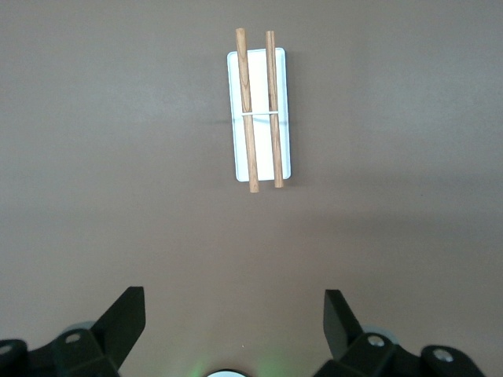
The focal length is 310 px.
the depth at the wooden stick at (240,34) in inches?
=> Approximately 17.1 in
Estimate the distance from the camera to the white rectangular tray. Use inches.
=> Approximately 21.8 in
